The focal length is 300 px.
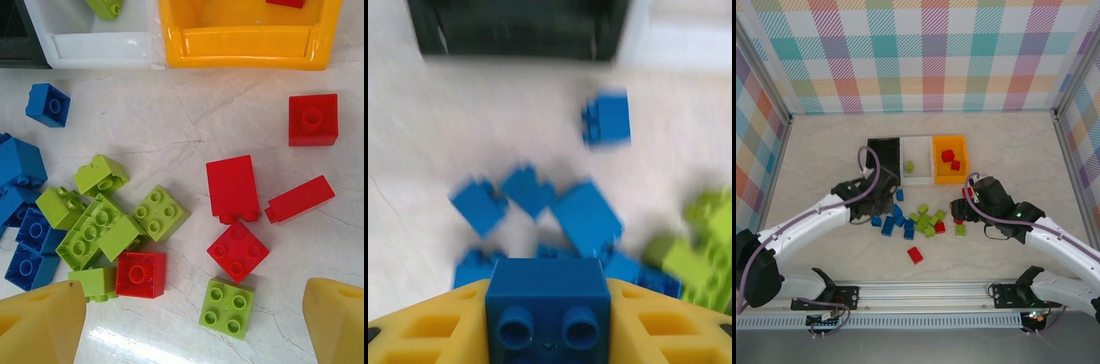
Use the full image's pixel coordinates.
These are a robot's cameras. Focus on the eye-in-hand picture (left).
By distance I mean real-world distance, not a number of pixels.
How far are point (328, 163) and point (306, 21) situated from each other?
12.1cm

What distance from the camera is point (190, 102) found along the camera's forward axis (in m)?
0.260

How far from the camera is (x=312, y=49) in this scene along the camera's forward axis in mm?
199

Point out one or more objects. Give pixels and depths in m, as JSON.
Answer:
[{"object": "scattered legos", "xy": [154, 214], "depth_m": 0.228}]

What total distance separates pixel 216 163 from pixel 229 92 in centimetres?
7.7

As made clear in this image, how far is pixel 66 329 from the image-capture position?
8.2 cm

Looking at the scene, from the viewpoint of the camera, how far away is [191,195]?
0.796 feet

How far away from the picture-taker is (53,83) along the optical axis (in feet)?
1.037

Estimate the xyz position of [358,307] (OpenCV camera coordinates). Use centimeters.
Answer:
(4.2, 3.0, 6.9)

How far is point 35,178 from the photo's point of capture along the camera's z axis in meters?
0.279

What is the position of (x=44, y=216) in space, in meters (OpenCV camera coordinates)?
(-0.119, 0.029, 0.259)

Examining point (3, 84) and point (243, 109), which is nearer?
point (243, 109)

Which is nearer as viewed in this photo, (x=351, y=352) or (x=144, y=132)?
(x=351, y=352)

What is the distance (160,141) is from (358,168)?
0.156 metres

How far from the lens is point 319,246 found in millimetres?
205

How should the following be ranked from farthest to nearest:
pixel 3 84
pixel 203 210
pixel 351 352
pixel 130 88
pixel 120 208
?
pixel 3 84
pixel 130 88
pixel 120 208
pixel 203 210
pixel 351 352

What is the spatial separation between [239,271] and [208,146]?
3.99 inches

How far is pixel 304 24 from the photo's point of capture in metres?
0.240
